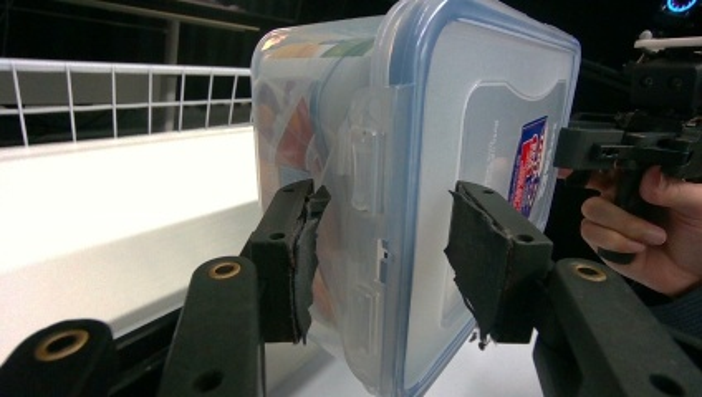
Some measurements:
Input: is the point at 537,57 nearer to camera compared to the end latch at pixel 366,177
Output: no
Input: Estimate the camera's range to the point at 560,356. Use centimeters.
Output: approx. 6.8 cm
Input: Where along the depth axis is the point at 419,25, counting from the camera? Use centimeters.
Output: approx. 8.6 cm
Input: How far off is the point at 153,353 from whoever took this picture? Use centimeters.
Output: approx. 6.6 cm
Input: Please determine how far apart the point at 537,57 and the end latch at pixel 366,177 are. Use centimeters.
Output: approx. 14.3 cm
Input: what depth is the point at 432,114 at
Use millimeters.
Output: approx. 103 mm
